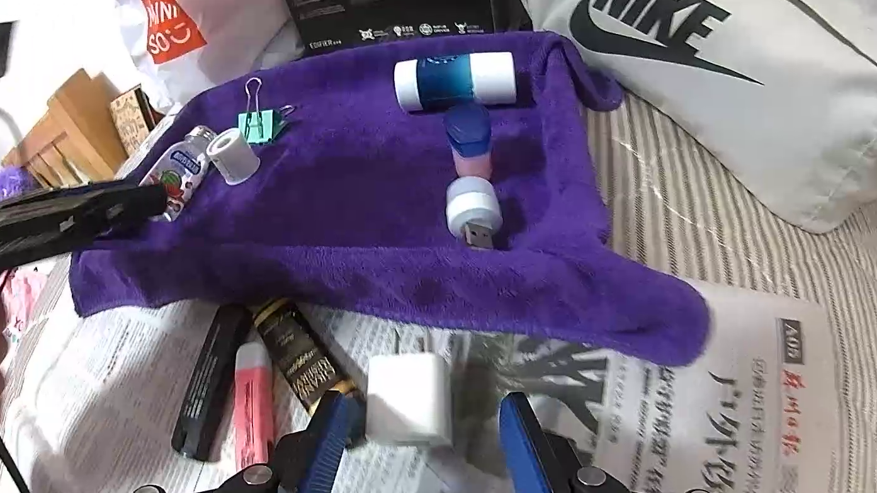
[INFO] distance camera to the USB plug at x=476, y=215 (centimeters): 15
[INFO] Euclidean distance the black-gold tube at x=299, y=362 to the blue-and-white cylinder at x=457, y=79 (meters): 0.18
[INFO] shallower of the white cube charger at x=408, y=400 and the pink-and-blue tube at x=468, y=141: white cube charger
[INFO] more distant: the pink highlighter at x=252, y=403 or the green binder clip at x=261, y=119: green binder clip
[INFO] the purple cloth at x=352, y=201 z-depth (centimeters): 20
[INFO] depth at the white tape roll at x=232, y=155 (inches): 9
